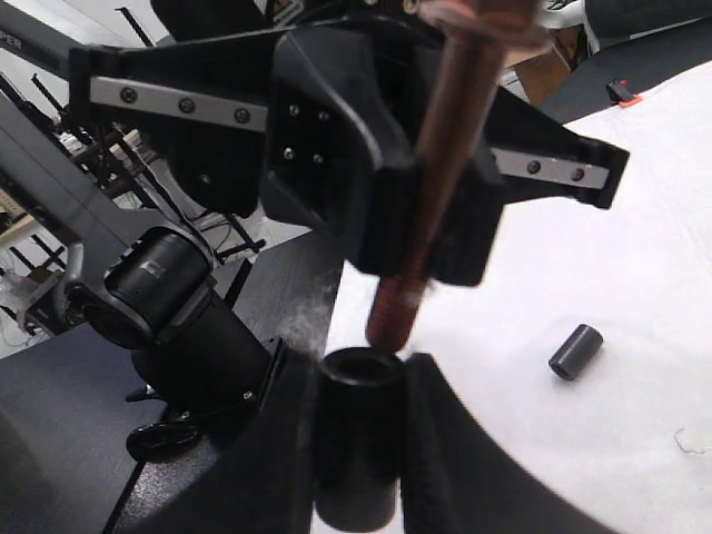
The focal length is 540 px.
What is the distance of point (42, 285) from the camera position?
11.439 feet

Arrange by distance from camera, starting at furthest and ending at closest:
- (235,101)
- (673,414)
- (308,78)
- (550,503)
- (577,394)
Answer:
(577,394) → (673,414) → (235,101) → (308,78) → (550,503)

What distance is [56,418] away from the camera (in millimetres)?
673

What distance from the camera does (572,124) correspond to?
596mm

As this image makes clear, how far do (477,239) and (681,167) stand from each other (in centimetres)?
43.0

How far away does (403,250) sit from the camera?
9.9cm

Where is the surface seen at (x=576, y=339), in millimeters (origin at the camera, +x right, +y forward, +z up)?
(136, 343, -60)

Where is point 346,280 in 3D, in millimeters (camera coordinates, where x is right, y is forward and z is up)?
(-14, 576, -39)

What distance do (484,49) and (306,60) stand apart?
0.202 feet

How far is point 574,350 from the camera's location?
33.9 cm

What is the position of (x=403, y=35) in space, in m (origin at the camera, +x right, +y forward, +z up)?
(0.013, 0.160, 0.061)

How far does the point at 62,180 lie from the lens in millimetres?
444

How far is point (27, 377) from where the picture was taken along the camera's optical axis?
0.838 meters

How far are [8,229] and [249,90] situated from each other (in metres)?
3.411

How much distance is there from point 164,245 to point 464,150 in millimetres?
408

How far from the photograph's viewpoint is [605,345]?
0.349 metres

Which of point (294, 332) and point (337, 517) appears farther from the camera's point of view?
point (294, 332)

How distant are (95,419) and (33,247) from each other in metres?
3.594

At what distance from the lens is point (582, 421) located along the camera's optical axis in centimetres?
31.6

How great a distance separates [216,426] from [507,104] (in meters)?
0.407

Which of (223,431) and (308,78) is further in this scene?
(223,431)

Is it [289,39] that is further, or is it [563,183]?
[563,183]

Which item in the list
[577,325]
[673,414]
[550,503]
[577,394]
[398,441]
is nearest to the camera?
[550,503]
